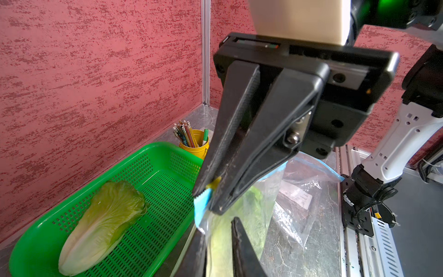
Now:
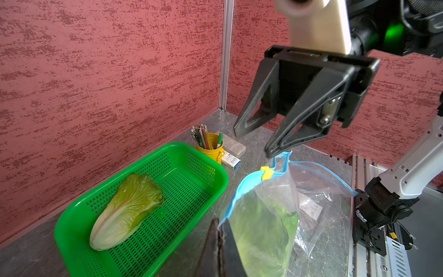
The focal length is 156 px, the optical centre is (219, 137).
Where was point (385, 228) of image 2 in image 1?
[370, 209]
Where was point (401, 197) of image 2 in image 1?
[384, 182]
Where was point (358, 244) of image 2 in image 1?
[348, 228]
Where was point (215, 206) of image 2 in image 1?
hidden
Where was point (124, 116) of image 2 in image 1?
[94, 117]
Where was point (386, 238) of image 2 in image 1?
[372, 219]
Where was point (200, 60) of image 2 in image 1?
[178, 52]
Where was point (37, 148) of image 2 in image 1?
out of view
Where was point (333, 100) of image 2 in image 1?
moved
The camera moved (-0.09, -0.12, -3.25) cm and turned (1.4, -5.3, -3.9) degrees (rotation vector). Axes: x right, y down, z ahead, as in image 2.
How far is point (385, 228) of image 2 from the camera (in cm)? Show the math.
Same point in image 1: (370, 209)
Lens distortion: small, but non-square pixels can throw off triangulation
Estimated depth: about 46.8 cm
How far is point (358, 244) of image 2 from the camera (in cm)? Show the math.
Same point in image 1: (348, 228)
Lens distortion: small, but non-square pixels can throw off triangulation
Estimated depth: about 43.2 cm
